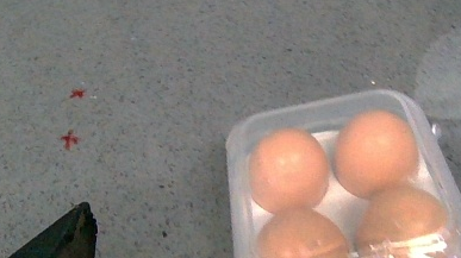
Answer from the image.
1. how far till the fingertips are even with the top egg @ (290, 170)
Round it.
around 0.10 m
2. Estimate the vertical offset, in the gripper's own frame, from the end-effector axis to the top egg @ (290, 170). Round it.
0.06 m down
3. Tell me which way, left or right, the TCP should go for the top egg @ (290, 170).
right
